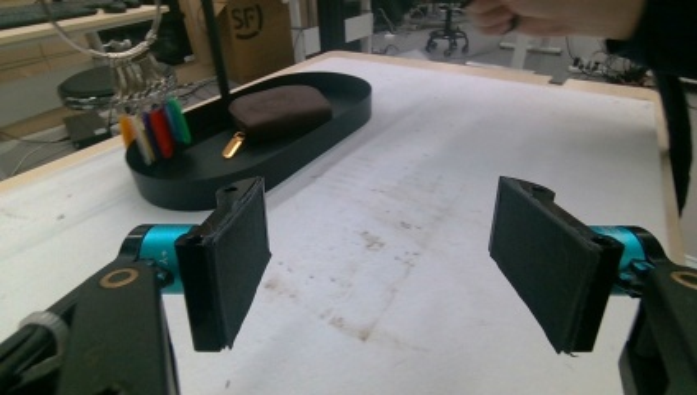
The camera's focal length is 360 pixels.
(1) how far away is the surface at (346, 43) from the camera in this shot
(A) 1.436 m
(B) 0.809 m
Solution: A
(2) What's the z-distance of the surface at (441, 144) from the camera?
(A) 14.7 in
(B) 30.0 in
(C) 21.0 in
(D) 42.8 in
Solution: A
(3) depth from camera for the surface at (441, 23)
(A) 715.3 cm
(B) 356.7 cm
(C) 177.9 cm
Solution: B
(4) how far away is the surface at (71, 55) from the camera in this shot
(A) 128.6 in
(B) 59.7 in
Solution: B
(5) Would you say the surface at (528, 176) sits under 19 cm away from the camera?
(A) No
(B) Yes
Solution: A
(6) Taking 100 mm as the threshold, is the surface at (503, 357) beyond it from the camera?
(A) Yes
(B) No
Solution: A
